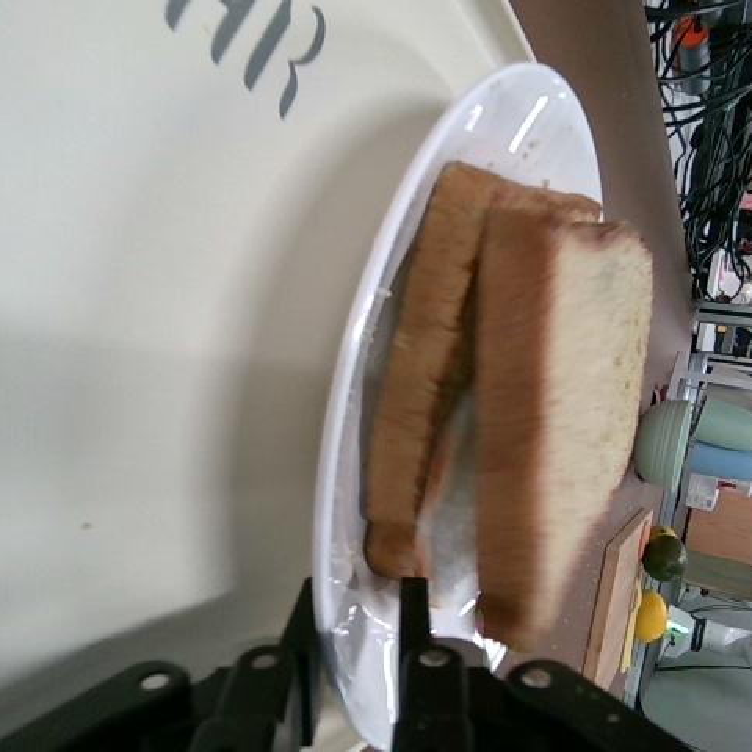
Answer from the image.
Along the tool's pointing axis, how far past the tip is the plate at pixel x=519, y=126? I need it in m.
I'd say 0.037 m.

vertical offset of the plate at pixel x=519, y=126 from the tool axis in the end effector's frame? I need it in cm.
Go 14.0 cm up.

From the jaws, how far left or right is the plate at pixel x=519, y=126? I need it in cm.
4.6 cm right, more or less.

